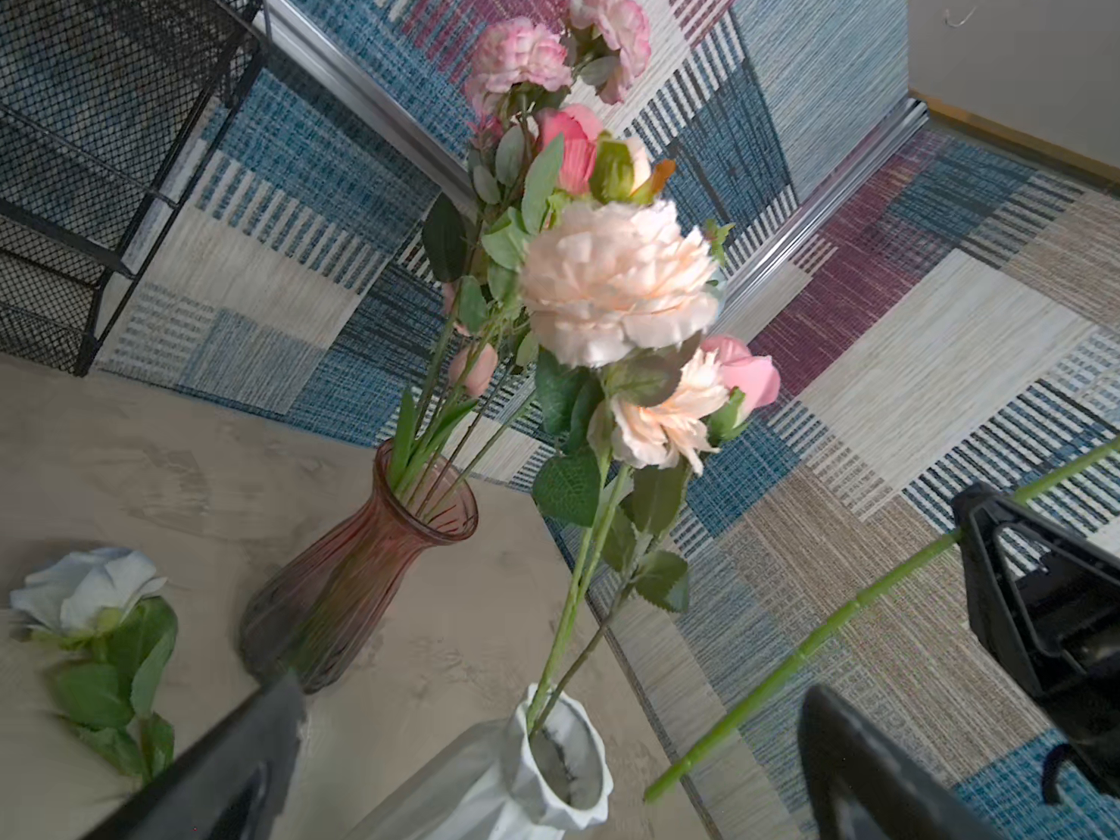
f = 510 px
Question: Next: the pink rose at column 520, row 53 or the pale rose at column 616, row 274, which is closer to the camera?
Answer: the pale rose

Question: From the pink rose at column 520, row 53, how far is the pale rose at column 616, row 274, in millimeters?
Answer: 262 mm

